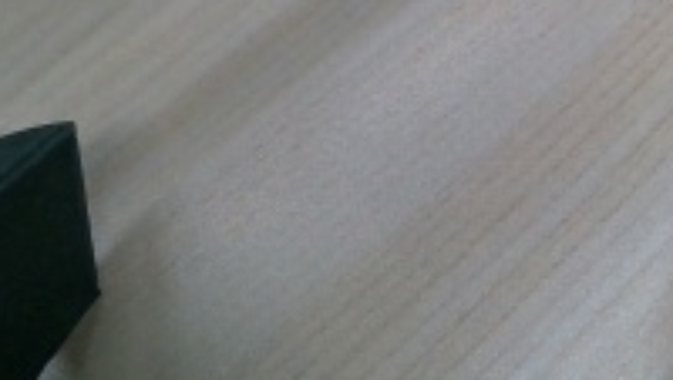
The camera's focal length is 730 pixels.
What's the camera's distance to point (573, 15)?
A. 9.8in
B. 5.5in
B
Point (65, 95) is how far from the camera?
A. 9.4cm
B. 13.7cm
B
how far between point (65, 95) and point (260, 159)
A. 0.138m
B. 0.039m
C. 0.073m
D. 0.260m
B
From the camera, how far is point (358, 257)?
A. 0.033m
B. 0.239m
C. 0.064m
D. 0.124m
D
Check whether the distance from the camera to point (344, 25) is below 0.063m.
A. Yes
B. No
B
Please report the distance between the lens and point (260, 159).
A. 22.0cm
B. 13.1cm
B
